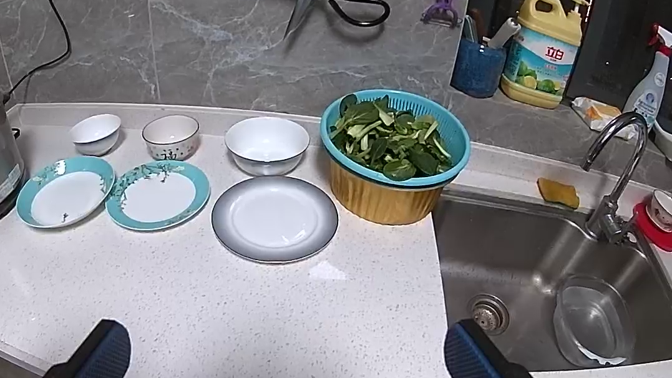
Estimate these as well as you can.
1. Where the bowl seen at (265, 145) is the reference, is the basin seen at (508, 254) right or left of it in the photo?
Right.
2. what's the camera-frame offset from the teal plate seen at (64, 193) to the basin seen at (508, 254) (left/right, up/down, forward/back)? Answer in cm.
Right: 98 cm / down: 14 cm / forward: 15 cm.
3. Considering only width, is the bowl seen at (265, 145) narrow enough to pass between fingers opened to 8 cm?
Nope.
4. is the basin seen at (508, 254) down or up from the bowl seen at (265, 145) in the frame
Down.
